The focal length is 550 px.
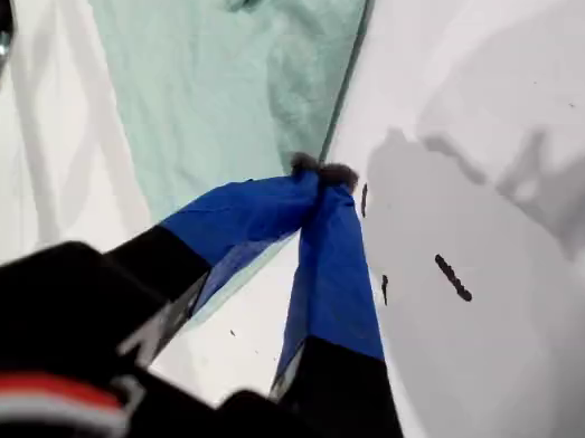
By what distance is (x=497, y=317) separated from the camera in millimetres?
172

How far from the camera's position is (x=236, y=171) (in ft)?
0.873

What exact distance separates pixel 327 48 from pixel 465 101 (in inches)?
2.43

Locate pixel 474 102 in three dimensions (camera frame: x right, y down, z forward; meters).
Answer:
(0.058, -0.037, 0.174)

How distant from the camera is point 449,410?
187 mm

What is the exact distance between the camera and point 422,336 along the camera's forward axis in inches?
7.62

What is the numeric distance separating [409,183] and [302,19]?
0.262 feet

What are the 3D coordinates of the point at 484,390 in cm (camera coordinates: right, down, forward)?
(6.3, 5.6, 17.6)

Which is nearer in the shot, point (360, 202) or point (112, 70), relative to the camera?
point (360, 202)

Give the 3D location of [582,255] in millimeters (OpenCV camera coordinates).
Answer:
(81, 10, 152)

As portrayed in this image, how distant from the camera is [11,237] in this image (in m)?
0.609

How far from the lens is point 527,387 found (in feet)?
0.543

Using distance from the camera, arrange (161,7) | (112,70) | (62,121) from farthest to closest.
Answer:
1. (62,121)
2. (112,70)
3. (161,7)

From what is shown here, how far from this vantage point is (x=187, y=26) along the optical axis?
0.945ft

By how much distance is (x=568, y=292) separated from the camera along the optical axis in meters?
0.155

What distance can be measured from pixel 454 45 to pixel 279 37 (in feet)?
0.262

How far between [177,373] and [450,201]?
214 mm

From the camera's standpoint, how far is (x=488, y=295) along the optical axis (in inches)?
6.85

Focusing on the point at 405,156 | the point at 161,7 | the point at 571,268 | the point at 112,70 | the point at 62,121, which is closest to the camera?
the point at 571,268

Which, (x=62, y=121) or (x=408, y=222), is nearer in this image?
(x=408, y=222)

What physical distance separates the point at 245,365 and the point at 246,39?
6.18 inches

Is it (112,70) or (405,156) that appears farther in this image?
(112,70)

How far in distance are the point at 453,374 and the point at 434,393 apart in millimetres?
12
